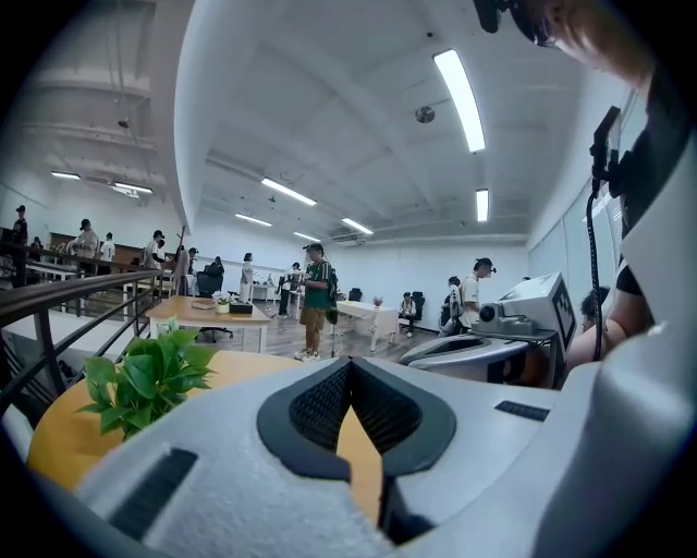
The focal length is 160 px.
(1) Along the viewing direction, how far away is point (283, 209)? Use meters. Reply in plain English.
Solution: The camera depth at point (283, 209) is 5.34 m.
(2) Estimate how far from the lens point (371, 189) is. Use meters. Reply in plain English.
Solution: The camera is separated from point (371, 189) by 3.97 m.
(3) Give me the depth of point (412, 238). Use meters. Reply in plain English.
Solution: The camera depth at point (412, 238) is 4.93 m.
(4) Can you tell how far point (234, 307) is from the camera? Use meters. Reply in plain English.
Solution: Looking through the camera, point (234, 307) is about 1.36 m away.
